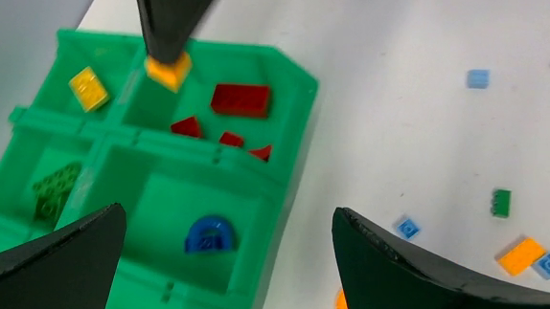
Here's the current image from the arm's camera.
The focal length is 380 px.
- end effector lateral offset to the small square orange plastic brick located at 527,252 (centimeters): right: 24.0
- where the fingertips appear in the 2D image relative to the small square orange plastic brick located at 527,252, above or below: above
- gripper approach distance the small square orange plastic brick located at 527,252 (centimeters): 6.3
